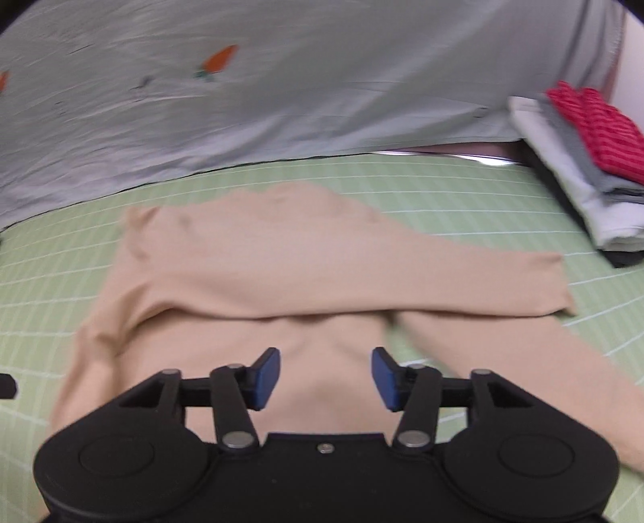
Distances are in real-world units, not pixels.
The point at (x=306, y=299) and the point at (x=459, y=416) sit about 14.0 centimetres from each other.
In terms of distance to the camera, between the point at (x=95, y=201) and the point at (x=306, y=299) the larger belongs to the point at (x=95, y=201).
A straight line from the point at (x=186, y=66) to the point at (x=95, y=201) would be 26.5 centimetres long.
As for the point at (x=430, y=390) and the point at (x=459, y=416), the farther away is the point at (x=459, y=416).
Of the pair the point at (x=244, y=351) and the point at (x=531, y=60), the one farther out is the point at (x=531, y=60).
